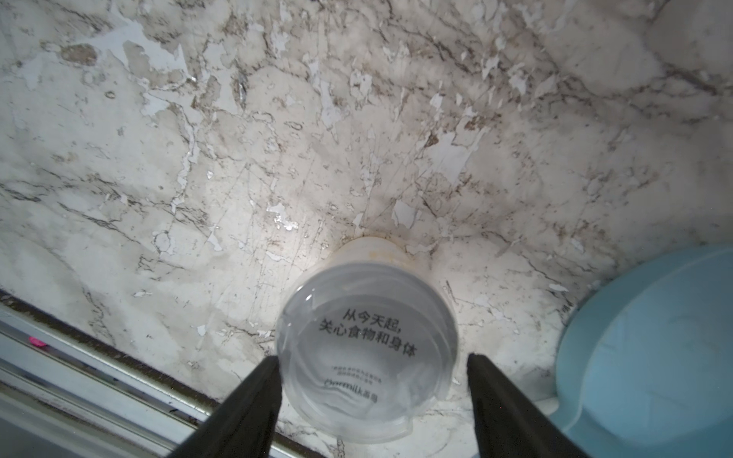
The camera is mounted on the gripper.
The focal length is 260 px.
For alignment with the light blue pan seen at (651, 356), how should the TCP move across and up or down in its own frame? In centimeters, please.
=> right: 17.7 cm, down: 5.2 cm
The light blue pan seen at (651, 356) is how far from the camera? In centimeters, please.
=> 16.2 cm
